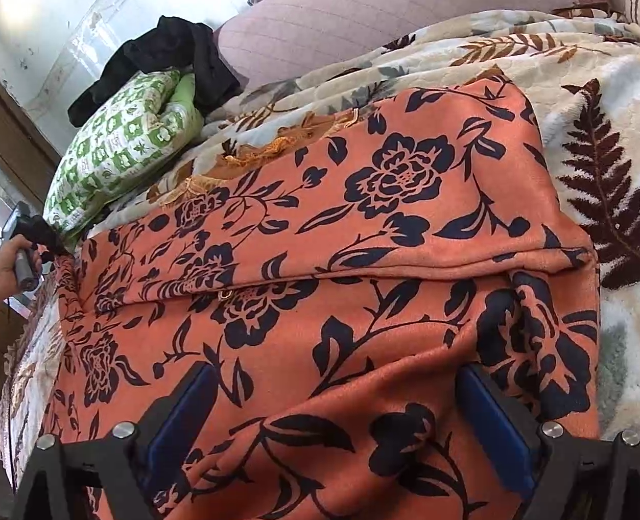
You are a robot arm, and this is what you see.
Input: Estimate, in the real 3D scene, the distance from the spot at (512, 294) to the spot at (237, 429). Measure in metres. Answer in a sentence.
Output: My estimate is 0.136 metres.
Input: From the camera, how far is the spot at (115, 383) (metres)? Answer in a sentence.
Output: The spot at (115, 383) sits about 0.193 metres away.
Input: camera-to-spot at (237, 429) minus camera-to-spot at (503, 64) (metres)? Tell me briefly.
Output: Close to -0.108 metres.
